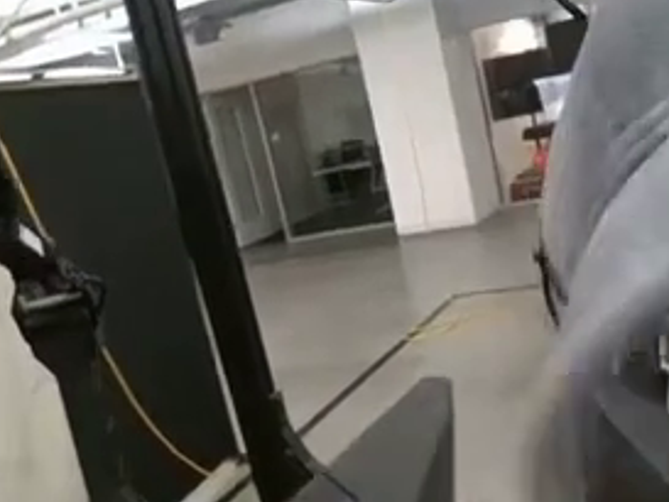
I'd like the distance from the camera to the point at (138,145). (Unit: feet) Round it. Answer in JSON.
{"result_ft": 10}

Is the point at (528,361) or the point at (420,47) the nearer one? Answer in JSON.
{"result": "point at (528,361)"}

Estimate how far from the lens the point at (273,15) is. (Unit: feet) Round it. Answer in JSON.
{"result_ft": 20}

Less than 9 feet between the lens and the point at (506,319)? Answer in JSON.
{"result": false}

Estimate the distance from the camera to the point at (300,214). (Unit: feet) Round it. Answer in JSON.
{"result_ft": 21}

